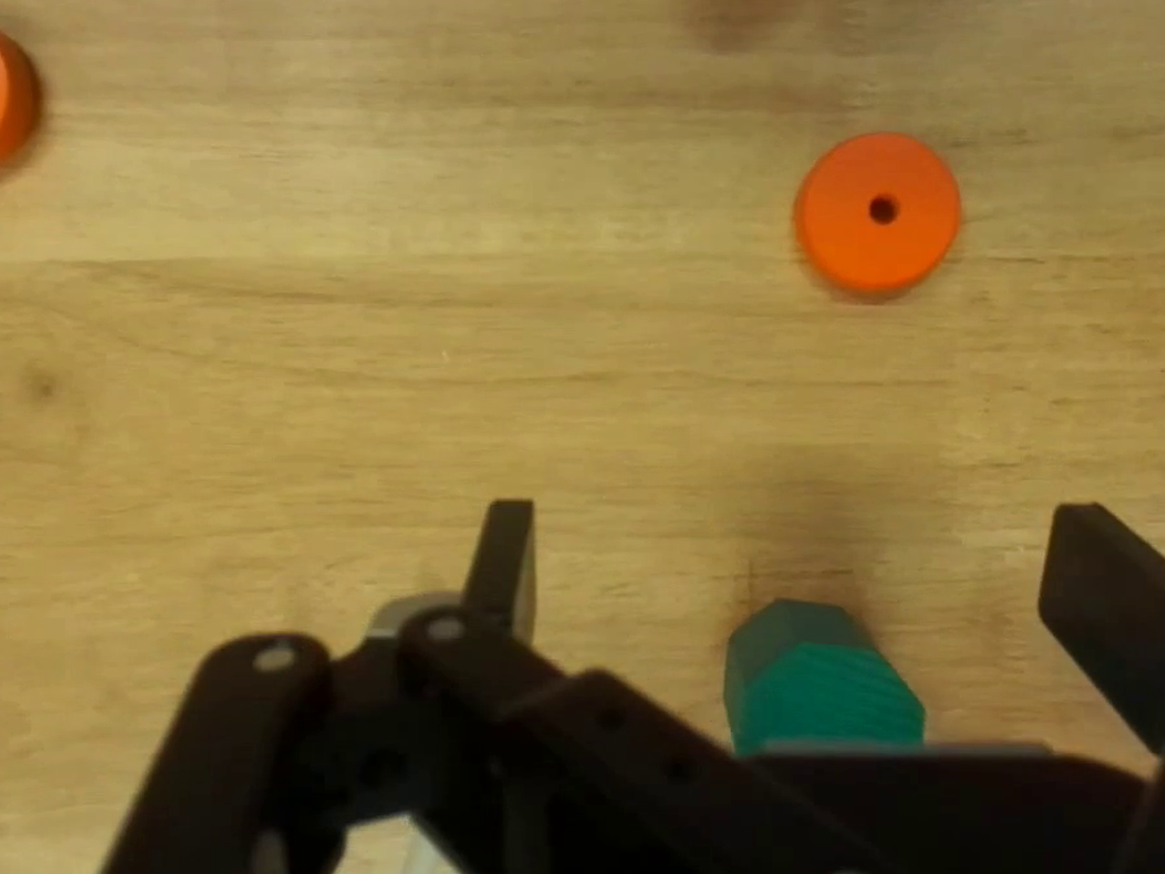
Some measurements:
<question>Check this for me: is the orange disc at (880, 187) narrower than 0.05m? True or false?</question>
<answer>true</answer>
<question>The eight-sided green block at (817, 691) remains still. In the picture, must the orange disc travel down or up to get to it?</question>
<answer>down</answer>
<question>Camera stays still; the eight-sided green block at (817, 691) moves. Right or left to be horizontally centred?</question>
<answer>left</answer>
